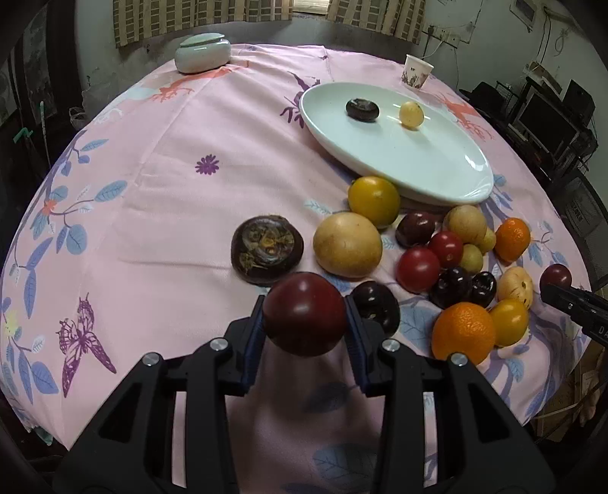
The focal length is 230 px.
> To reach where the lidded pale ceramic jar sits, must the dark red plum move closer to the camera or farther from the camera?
Farther.
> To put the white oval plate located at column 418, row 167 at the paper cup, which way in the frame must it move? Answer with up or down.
Up.
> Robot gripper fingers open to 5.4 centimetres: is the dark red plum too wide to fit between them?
No.
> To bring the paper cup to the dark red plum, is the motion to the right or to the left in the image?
Left.
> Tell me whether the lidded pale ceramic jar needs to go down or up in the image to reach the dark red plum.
Down.
